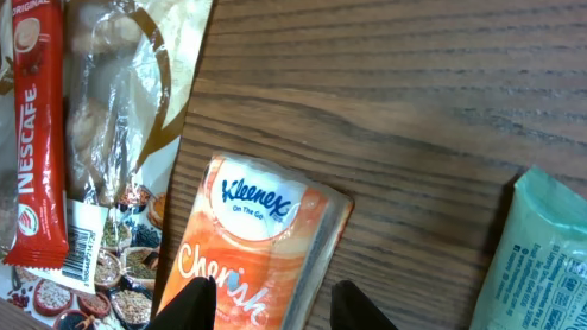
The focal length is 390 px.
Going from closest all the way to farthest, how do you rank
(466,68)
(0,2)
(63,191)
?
(466,68)
(63,191)
(0,2)

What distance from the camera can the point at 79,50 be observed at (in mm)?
168

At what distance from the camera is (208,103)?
0.174 m

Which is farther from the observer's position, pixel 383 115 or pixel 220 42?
pixel 220 42

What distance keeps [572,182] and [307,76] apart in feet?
0.321

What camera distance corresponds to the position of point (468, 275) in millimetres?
134

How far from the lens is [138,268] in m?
0.165

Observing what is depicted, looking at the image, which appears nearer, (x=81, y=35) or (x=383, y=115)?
(x=383, y=115)

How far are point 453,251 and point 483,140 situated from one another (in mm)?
39

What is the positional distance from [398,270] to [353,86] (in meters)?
0.071

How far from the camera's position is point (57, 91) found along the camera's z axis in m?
0.163

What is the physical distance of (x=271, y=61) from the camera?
0.164 m

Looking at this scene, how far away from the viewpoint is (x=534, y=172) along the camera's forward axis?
0.386 ft

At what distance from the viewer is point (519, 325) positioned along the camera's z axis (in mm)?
109

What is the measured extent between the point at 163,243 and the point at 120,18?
0.105 m

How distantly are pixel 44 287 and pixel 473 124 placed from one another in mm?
201

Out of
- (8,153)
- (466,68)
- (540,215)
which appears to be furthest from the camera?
(8,153)

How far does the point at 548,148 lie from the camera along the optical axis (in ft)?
0.417

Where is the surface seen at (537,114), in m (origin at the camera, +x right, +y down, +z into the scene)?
(0.080, -0.017, 0.128)

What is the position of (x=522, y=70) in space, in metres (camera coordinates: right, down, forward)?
(0.076, -0.032, 0.130)

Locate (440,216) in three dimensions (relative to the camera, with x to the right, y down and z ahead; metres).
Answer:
(0.051, 0.018, 0.138)

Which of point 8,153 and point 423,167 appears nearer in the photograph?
point 423,167

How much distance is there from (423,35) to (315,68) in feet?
0.138
